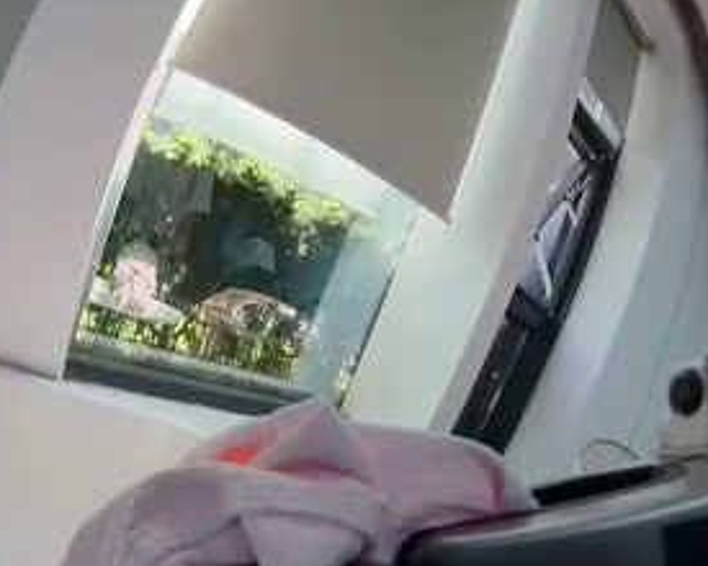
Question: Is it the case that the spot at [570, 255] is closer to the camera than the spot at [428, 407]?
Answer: No.

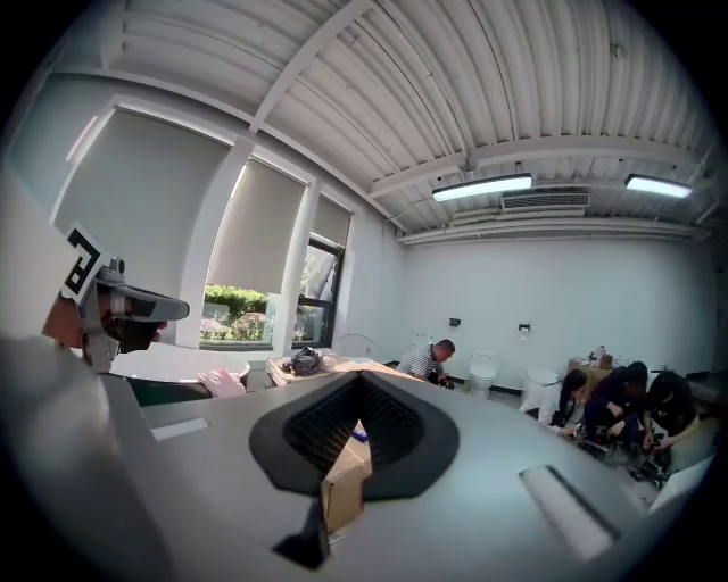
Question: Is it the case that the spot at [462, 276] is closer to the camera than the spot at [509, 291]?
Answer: No.

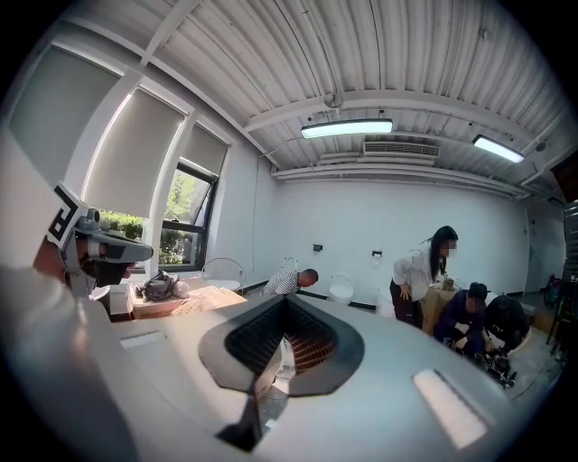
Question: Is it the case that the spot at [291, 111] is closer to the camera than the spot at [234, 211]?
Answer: Yes.

